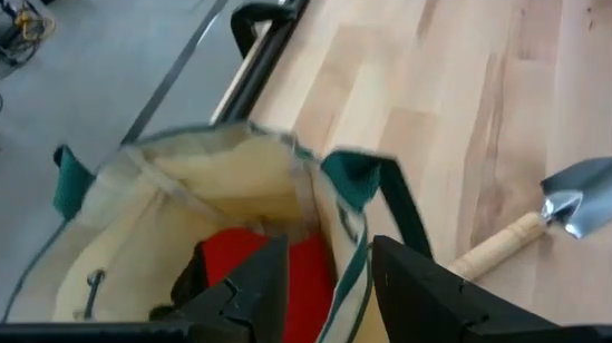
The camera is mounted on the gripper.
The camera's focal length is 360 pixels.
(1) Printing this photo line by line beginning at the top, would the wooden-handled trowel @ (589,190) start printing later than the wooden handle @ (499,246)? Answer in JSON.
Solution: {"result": "no"}
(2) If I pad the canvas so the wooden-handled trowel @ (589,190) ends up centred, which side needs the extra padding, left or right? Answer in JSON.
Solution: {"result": "right"}
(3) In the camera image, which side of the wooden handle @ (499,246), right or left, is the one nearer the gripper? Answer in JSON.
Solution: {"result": "left"}
